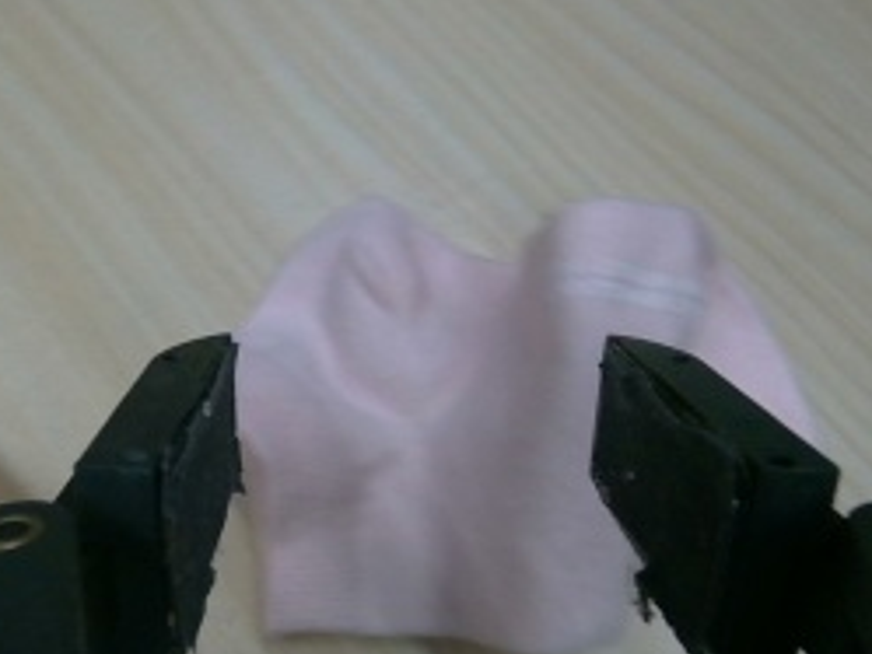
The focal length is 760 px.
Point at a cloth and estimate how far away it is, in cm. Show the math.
Location: (418, 375)
Edge pixels: (521, 253), (521, 652)
Span in the image = 652 - 253 = 399 px
Physical span: about 8.9 cm
Distance = focal length * physical span / span in the image = 760 * 8.9 / 399 = 17.0 cm
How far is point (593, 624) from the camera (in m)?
0.156
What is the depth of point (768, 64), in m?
0.208
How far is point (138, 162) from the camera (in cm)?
18.3
